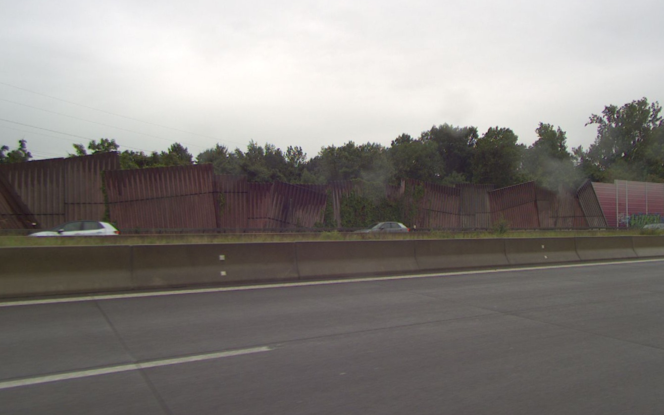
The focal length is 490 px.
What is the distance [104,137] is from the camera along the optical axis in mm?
38519

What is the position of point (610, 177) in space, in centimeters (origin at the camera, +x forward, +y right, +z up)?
(5693, 3198, 334)

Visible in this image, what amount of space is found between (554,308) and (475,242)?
21.2ft

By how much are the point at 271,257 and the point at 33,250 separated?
4522 mm

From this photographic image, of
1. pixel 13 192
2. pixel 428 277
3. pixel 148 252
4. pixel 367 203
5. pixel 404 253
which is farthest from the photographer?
pixel 367 203

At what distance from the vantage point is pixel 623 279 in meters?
11.2

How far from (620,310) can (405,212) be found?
32465 millimetres

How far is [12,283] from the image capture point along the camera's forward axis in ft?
26.3

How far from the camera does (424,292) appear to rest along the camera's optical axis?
346 inches

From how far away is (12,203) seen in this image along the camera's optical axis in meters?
25.8

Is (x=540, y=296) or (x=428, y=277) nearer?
(x=540, y=296)

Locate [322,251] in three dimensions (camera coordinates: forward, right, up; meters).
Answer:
(11.36, -0.22, -1.00)

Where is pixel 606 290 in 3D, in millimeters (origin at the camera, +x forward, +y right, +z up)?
(9579, 5324, -1544)

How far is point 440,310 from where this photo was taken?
7445 millimetres

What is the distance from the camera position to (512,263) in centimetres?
1399

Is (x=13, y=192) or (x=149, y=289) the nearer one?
(x=149, y=289)

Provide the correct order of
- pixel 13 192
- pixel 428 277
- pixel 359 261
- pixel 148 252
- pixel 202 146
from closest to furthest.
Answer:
pixel 148 252 < pixel 428 277 < pixel 359 261 < pixel 13 192 < pixel 202 146

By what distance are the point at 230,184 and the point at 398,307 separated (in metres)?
26.1

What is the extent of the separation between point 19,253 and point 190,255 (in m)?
2.95

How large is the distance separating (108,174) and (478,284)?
2450 centimetres

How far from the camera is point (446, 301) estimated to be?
815cm

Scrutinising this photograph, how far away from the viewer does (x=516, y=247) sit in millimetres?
15163

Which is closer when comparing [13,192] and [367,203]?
[13,192]
